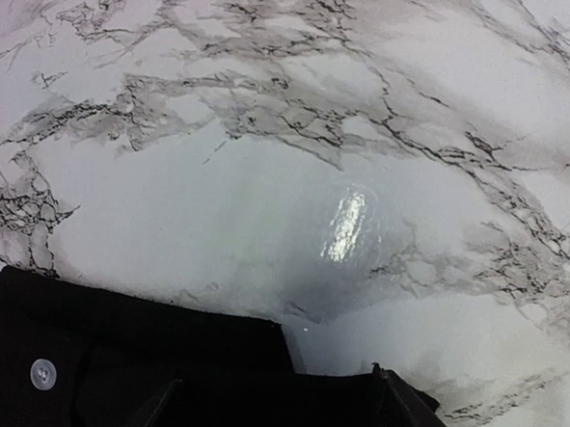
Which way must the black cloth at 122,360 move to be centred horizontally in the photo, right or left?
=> right
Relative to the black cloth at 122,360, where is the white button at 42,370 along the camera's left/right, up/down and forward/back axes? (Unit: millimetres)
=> left 35 / down 8 / back 3
